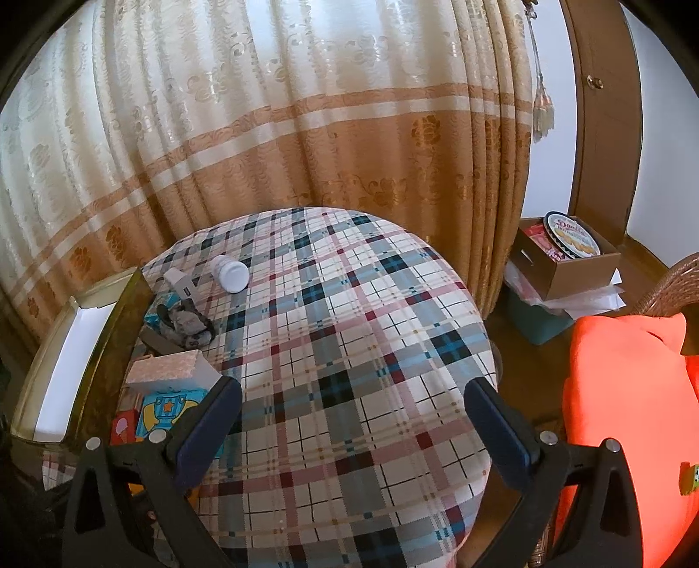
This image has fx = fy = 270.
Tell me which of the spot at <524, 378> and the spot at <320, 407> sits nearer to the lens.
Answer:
spot at <320, 407>
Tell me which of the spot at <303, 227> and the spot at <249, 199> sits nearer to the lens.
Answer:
spot at <303, 227>
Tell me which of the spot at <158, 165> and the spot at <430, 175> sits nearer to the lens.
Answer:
spot at <158, 165>
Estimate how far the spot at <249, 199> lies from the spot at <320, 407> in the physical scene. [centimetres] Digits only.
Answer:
44.2
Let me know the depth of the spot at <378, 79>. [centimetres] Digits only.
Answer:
40.9
